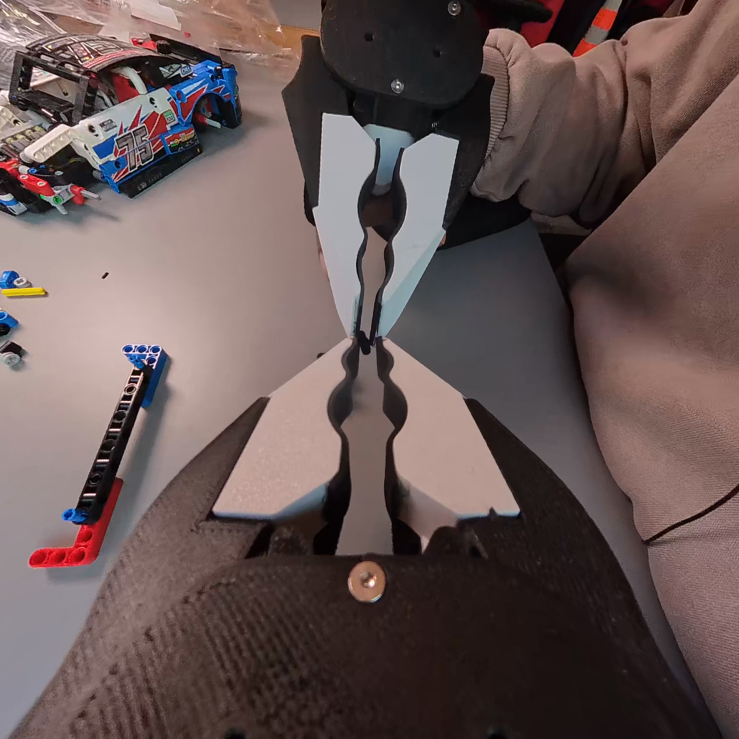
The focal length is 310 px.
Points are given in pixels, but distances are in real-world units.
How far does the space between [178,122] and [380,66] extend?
0.271m

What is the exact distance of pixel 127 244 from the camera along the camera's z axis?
249mm

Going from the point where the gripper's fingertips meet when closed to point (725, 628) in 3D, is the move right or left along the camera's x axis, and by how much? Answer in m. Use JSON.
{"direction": "right", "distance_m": 0.154}

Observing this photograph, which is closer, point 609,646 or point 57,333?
point 609,646

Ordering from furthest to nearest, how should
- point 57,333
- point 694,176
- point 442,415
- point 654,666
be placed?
point 57,333
point 694,176
point 442,415
point 654,666

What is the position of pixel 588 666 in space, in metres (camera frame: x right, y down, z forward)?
(0.029, 0.040, 0.042)

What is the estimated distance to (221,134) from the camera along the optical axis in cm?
34.6

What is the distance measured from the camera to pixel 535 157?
243 millimetres

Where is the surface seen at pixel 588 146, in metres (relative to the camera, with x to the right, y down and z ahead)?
(0.179, -0.183, 0.254)

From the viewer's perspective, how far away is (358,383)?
0.210 meters

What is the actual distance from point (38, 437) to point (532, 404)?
30.0 cm

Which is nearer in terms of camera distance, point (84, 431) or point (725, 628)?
point (725, 628)

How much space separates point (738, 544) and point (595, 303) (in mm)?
154

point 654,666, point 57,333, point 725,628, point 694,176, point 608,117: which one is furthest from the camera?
point 608,117

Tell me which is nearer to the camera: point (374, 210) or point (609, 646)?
point (609, 646)

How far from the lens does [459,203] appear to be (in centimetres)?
14.6

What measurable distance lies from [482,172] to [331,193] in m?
0.172

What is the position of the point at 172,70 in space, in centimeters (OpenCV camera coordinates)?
(-18.1, -27.4, 28.4)

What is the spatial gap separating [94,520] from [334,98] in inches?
8.77

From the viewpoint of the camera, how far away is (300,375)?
4.18 inches

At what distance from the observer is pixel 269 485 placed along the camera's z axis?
70mm

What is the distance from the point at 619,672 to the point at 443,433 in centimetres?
5.0

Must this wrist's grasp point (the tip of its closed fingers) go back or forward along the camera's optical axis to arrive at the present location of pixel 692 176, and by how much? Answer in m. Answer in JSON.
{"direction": "forward", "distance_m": 0.022}

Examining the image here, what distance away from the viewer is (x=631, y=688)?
40 millimetres

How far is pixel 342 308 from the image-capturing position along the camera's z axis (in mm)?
150

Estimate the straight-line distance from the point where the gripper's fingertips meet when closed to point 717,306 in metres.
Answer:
0.172

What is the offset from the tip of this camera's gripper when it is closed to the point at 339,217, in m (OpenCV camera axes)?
(-0.014, -0.055, -0.011)
